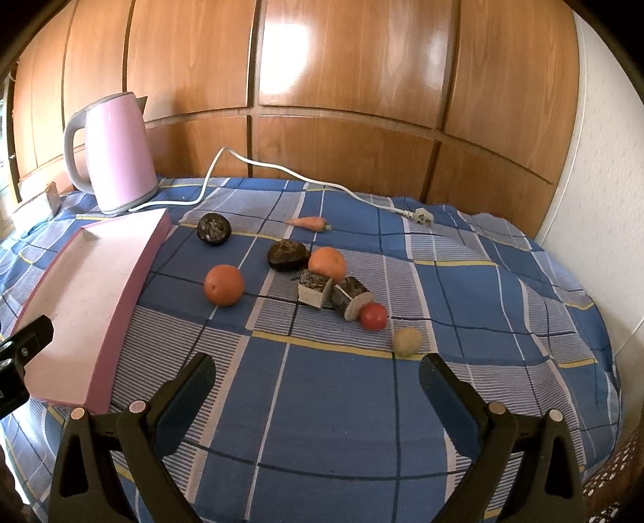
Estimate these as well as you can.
In this picture, how far from the camera is the spot at 470,237?
Answer:
Its depth is about 0.394 meters.
Of the spot at 290,417 and the spot at 188,370, which lies nearer to the camera?
Answer:
It's the spot at 188,370.
In this image, which is closer: the spot at 197,357 or the spot at 304,235?
Answer:
The spot at 197,357 is nearer the lens.
Please tell me whether the spot at 410,262 or the spot at 373,132 is farther from the camera.
Answer:
It's the spot at 373,132.
